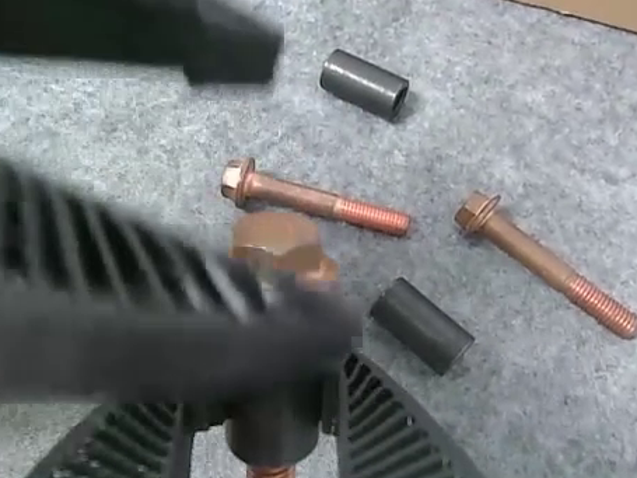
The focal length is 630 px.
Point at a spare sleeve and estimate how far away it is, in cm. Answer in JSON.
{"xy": [422, 324], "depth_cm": 21.8}
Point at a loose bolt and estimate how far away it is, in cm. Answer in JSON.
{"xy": [317, 202], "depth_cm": 24.5}
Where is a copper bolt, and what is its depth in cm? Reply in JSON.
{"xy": [282, 251], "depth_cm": 9.3}
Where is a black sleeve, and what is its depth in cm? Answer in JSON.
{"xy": [276, 432], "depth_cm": 11.7}
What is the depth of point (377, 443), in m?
0.099
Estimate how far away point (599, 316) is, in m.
0.227
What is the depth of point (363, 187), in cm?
25.9
